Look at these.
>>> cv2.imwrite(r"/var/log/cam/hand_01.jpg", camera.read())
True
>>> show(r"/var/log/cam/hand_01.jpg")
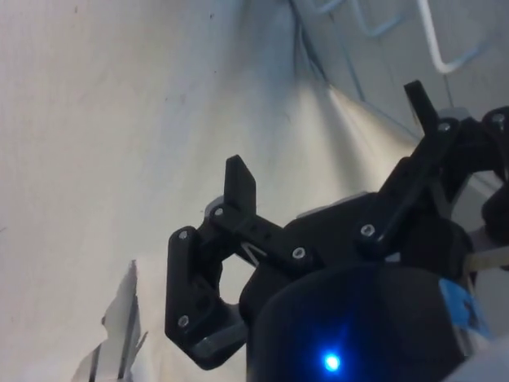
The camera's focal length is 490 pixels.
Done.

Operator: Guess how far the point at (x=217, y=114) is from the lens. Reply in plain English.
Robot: Around 554 millimetres.
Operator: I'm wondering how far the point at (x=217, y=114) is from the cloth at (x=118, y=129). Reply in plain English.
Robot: 107 millimetres
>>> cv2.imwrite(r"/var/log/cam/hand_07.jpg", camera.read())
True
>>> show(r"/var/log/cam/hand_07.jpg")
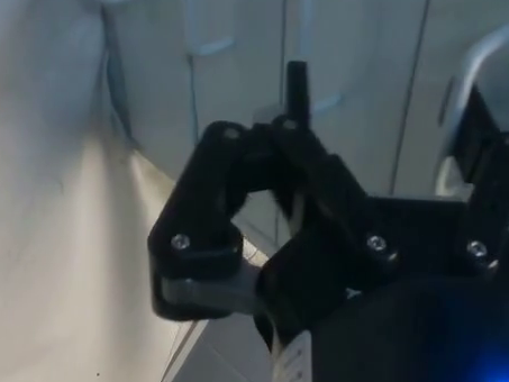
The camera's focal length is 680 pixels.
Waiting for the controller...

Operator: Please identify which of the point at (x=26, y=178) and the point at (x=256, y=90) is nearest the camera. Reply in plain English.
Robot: It's the point at (x=256, y=90).
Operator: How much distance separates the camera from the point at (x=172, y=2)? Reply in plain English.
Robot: Somewhere near 389 millimetres.
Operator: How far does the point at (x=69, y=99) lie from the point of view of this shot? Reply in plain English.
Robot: I'd estimate 465 millimetres.
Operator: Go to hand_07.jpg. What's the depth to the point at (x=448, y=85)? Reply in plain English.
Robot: 264 millimetres from the camera.
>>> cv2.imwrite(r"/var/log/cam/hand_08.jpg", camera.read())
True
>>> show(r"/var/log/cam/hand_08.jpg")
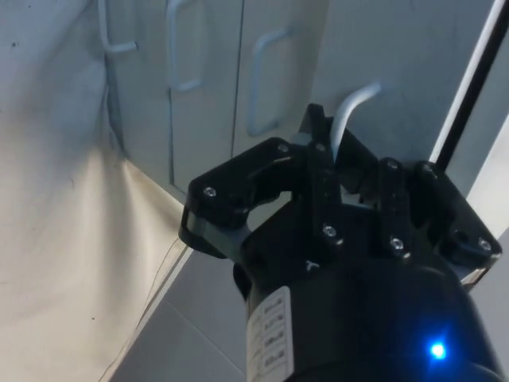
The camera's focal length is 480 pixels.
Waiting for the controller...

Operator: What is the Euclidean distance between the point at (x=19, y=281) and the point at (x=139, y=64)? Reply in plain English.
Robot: Somewhere around 269 millimetres.
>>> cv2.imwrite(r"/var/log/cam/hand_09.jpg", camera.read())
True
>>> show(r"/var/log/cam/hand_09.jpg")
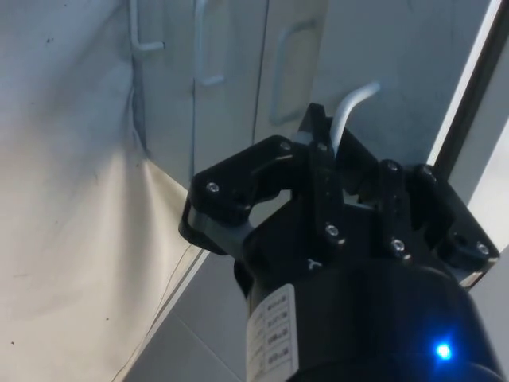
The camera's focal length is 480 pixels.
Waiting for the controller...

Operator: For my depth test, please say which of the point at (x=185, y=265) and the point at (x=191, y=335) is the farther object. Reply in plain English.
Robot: I think the point at (x=191, y=335).
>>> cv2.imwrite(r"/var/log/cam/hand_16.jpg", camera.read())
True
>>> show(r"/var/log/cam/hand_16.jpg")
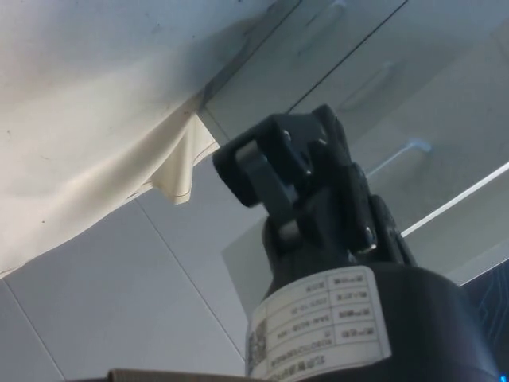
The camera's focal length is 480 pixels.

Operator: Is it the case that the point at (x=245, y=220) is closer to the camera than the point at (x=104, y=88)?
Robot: No
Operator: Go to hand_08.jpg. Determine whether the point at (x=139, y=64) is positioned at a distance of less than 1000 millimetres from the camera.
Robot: Yes
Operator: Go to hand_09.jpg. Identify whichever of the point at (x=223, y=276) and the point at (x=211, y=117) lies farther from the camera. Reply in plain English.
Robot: The farther one is the point at (x=223, y=276).
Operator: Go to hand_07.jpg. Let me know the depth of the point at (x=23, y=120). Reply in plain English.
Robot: Maybe 450 millimetres.
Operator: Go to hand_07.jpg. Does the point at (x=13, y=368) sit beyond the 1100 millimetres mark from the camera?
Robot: No
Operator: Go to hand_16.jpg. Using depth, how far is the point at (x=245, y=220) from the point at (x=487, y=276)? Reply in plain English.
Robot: roughly 1843 millimetres
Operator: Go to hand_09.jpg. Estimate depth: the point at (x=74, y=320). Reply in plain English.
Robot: Its depth is about 605 millimetres.
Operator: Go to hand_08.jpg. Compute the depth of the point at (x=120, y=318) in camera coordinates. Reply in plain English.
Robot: Depth: 673 millimetres.
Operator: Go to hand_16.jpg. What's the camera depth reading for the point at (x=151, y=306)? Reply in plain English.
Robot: The point at (x=151, y=306) sits about 1318 millimetres away.
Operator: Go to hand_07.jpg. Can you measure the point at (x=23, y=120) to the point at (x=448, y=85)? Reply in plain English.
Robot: Estimated: 291 millimetres.
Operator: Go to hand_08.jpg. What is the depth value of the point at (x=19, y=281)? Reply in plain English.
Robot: I'd estimate 512 millimetres.
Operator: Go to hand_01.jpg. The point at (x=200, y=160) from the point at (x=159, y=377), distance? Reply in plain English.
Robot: Somewhere around 342 millimetres.
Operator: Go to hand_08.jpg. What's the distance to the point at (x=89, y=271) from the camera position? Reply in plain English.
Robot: Close to 581 millimetres.
